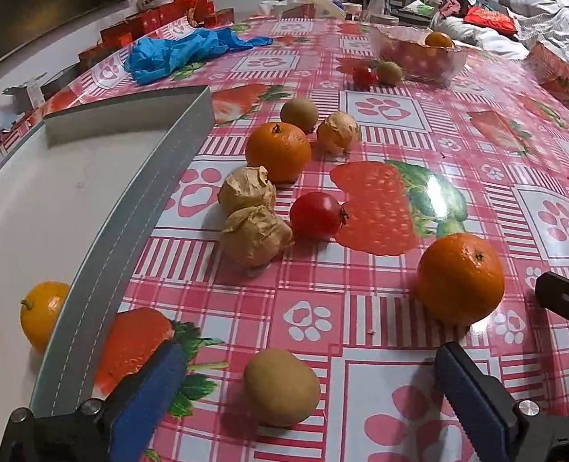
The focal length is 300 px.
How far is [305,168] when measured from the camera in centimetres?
18.5

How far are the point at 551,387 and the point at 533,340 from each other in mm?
27

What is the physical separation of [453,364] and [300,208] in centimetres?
9.2

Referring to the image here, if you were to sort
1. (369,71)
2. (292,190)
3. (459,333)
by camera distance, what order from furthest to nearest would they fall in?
1. (369,71)
2. (292,190)
3. (459,333)

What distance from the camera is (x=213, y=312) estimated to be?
125mm

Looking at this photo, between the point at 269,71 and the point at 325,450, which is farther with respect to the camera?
the point at 269,71

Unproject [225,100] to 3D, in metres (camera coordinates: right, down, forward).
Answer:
(-0.057, -0.123, 0.262)

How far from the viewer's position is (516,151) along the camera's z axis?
0.201m

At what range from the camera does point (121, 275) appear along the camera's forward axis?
12.9cm

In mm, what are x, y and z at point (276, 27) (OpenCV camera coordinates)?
(-24, -399, 491)

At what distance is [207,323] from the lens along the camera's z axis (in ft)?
0.399

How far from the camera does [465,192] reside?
0.166 m

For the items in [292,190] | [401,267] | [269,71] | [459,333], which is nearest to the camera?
[459,333]

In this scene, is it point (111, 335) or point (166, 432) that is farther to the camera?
point (111, 335)

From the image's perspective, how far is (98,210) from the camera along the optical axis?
169 millimetres

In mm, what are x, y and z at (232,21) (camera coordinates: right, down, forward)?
(-553, -2073, 2403)

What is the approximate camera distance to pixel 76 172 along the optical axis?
7.99 inches

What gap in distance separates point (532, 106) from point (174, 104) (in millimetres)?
441

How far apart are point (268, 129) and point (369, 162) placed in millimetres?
70

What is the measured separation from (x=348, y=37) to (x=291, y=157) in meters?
0.412

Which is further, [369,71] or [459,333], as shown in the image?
[369,71]

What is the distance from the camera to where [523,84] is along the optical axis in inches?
13.91

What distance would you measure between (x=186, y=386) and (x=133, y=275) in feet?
0.217
